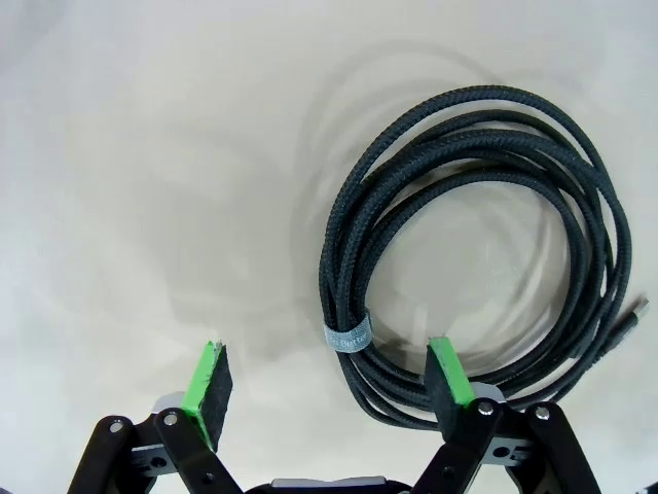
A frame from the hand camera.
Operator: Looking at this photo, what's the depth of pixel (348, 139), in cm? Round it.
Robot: 12
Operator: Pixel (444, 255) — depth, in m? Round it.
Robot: 0.14
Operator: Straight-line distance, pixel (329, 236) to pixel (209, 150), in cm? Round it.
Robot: 5
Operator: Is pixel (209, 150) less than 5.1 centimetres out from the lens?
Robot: no
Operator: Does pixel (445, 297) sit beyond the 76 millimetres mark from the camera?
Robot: yes
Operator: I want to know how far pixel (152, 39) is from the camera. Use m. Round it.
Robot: 0.11
